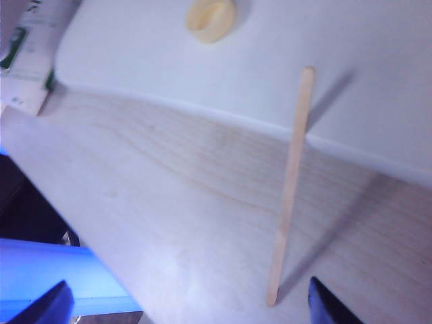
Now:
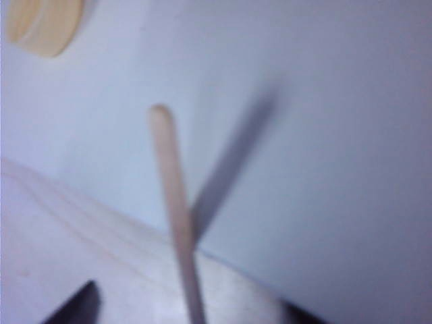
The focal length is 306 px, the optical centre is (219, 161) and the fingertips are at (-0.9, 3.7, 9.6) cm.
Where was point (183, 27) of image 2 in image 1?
[301, 38]
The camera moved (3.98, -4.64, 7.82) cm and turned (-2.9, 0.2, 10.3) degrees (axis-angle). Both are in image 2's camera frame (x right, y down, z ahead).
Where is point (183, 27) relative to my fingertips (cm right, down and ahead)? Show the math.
Same point in image 1: (301, 38)
Lens distortion: small
Without the rotation = (301, 38) rotated by (2.9, -0.2, -10.3) degrees = (277, 7)
Disparity in x = 277 - 183 = 94 px
Pixels from centre = 277 - 219 = 58 px
Depth = (focal length * move right - pixels from centre * move ahead) / disparity = (306 * 3.98 - 58 * 7.82) / 94 = (1217.88 - 453.56) / 94 = 764.32 / 94 = 8.1 cm
Right of the camera = (x - centre x) * depth / focal length = (183 - 219) * 8.1 / 306 = -1.0 cm
Down from the camera = (y - centre y) * depth / focal length = (27 - 161) * 8.1 / 306 = -3.5 cm
Offset = (right, down, depth) - fingertips = (-1.0, -3.5, 8.1) - (-0.9, 3.7, 9.6) = (-0.1, -7.2, -1.5) cm
Between the fingers? no
